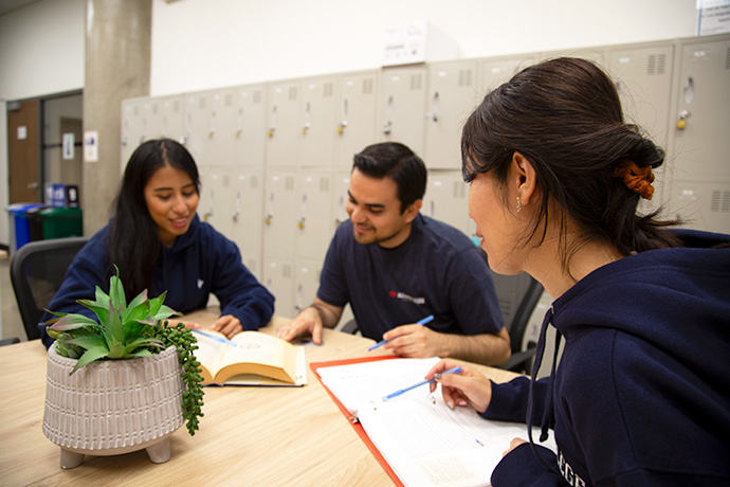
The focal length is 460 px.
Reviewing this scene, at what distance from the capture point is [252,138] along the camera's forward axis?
3756 mm

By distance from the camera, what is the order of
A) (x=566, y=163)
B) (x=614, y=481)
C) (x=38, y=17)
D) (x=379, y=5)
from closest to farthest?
(x=614, y=481) → (x=566, y=163) → (x=379, y=5) → (x=38, y=17)

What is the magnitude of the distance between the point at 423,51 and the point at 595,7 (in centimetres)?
107

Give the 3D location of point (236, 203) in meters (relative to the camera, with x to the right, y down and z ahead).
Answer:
(-1.10, -0.34, 3.88)

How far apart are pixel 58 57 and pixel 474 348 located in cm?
675

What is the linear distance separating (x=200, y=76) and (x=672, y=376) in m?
5.22

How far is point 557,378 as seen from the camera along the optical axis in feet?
2.17

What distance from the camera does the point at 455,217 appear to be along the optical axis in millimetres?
2814

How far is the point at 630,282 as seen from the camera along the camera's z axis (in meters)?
0.51

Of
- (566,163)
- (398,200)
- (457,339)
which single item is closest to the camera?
(566,163)

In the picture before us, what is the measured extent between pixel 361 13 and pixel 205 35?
197cm

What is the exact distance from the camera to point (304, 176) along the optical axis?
3455mm

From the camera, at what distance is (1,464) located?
27.4 inches

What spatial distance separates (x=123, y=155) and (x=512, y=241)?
4964 millimetres

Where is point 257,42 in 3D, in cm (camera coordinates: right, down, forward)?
(-104, -193, 439)

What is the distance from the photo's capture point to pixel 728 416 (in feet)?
1.40

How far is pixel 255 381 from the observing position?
3.43 feet

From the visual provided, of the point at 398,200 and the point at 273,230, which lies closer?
the point at 398,200

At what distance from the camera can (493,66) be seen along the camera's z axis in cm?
264

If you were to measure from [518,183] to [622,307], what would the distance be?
234 mm

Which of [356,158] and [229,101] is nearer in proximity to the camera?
[356,158]

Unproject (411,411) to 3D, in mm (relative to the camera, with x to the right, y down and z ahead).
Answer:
(92, 337, 914)

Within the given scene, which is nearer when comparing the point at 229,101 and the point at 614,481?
the point at 614,481
